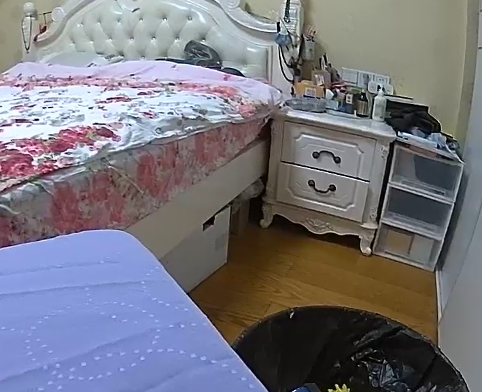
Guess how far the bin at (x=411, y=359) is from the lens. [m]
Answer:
0.44m
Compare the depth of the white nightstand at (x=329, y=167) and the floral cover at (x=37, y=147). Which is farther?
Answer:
The white nightstand
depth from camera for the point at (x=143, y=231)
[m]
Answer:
1.04m
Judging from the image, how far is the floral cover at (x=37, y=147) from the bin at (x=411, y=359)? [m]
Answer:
0.74m
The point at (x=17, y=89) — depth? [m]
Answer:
1.87m
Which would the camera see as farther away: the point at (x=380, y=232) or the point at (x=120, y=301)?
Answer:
The point at (x=380, y=232)
